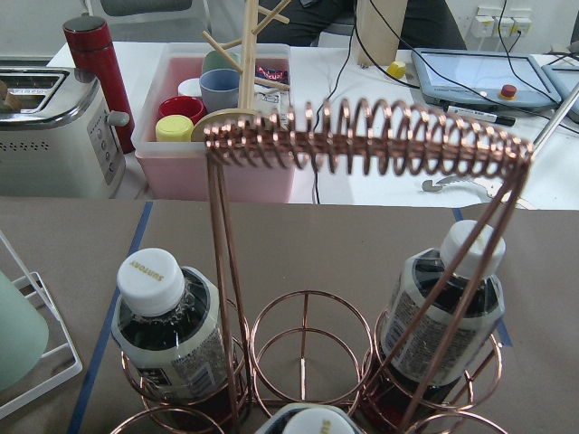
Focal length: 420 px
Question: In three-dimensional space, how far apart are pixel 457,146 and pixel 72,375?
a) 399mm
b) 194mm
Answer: a

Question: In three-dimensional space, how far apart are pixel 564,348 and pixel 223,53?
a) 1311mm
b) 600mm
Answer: b

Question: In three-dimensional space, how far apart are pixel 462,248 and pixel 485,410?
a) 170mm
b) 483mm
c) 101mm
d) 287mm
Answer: d

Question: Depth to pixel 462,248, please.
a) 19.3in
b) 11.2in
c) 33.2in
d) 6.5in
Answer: d

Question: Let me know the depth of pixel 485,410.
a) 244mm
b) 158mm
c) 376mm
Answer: c

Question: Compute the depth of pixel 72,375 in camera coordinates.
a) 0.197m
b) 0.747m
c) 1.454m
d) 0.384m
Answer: d

